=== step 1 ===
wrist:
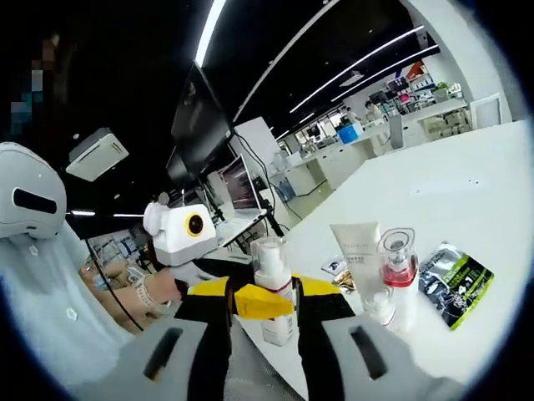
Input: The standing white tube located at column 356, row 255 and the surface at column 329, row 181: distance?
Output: 3.10 m
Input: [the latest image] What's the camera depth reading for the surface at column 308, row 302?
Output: 0.07 m
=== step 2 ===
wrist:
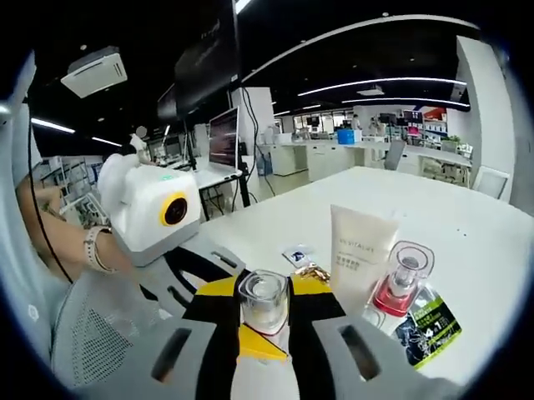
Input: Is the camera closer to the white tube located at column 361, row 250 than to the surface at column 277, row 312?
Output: No
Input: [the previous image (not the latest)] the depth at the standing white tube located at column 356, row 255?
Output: 0.17 m
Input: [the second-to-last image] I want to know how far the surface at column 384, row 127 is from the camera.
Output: 2.10 m
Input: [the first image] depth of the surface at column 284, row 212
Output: 2.50 m
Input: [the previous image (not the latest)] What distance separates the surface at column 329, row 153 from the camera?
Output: 2.76 m
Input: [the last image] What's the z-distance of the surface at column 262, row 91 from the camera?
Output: 4.02 m
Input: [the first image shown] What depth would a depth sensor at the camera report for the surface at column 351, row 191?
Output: 0.73 m
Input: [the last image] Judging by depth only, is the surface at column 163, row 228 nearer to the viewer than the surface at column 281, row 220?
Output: Yes
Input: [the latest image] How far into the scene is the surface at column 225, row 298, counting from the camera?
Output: 0.08 m
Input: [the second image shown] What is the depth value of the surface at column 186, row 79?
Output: 0.62 m
